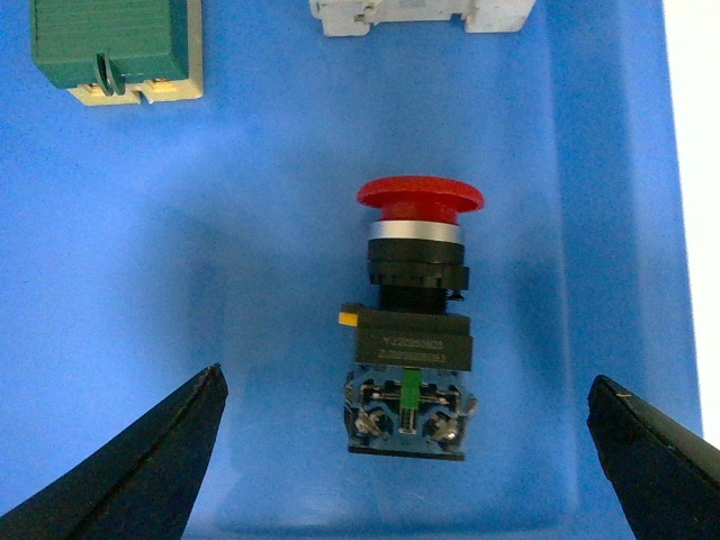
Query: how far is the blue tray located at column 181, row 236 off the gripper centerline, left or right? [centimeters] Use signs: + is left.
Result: +7.2
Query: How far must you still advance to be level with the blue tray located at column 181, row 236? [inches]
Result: 2.7
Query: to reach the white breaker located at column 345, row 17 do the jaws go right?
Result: no
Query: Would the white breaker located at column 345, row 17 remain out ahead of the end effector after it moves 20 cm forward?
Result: no
